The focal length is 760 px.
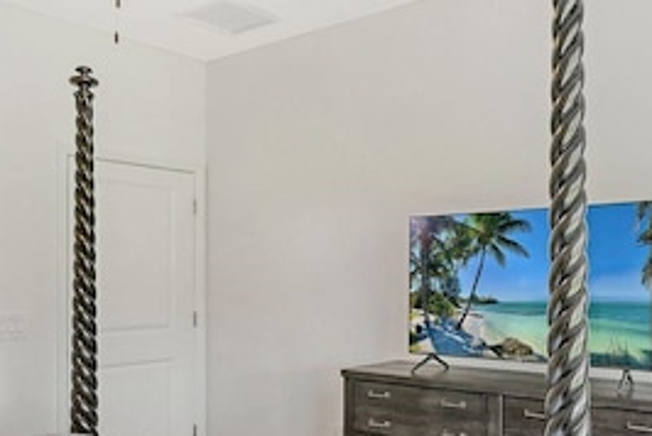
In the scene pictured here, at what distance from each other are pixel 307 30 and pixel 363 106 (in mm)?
609

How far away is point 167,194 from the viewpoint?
466cm

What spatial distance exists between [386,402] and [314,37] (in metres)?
2.19

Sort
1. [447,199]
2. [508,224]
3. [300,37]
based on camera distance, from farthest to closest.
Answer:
[300,37]
[447,199]
[508,224]

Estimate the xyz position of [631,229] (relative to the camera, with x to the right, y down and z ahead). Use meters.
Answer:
(1.11, 0.04, 2.68)

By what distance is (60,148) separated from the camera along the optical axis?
13.5ft

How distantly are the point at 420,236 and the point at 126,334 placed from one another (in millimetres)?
1982

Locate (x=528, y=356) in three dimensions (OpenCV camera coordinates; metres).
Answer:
(0.83, 0.57, 3.01)

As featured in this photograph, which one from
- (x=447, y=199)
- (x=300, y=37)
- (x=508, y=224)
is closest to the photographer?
(x=508, y=224)

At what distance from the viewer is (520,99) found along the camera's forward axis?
3.44m

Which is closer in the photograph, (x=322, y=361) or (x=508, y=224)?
(x=508, y=224)

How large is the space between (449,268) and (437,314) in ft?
0.70

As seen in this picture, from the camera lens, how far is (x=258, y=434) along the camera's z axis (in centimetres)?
442

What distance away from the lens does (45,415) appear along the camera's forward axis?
13.0 feet

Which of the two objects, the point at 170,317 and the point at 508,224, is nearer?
the point at 508,224

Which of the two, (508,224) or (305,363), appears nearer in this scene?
(508,224)

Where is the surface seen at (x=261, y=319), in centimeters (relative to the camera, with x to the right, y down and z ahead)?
(-37, 61, 446)

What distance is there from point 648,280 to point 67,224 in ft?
9.59

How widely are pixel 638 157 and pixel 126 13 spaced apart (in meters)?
2.68

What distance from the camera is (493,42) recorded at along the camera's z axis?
3.54m

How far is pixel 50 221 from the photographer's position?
4047mm

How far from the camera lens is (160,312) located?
4562mm

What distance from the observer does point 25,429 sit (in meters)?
3.89
